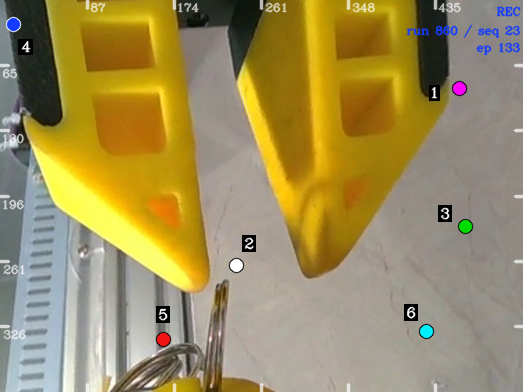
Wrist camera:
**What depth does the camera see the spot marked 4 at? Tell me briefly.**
Around 0.080 m.

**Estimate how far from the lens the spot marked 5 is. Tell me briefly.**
Somewhere near 0.393 m.

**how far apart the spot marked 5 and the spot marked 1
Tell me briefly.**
Best guess: 0.349 m.

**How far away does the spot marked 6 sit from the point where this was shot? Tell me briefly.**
Close to 0.404 m.

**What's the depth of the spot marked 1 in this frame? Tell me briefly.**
Looks like 0.525 m.

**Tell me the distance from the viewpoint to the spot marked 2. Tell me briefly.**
Maybe 0.427 m.

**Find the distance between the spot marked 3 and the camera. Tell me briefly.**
I'd estimate 0.449 m.

